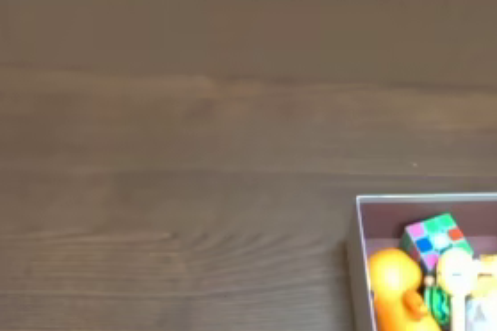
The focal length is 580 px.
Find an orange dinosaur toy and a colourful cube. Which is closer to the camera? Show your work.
Orange dinosaur toy: pixel (410, 330), depth ≈ 56.1 cm
Colourful cube: pixel (433, 235), depth ≈ 62.5 cm
Comparison: 56.1 < 62.5
Closer: orange dinosaur toy
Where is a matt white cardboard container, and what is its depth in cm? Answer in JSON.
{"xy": [496, 219], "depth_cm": 65.5}
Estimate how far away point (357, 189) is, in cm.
71.9
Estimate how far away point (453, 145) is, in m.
0.77
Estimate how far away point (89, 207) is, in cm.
67.0
